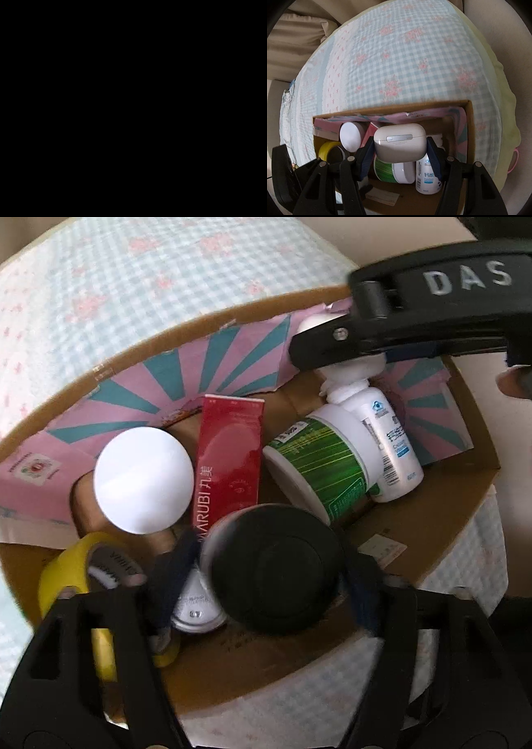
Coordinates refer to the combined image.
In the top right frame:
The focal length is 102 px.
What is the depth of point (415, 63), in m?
0.194
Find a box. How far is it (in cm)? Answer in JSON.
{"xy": [470, 132], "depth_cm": 7.6}
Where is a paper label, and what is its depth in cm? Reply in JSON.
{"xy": [383, 196], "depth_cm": 13.4}
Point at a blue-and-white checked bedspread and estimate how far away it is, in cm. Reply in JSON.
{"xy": [399, 58], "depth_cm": 20.8}
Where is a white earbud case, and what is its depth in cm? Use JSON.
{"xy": [399, 142], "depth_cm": 10.3}
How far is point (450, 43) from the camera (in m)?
0.163
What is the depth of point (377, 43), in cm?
23.6
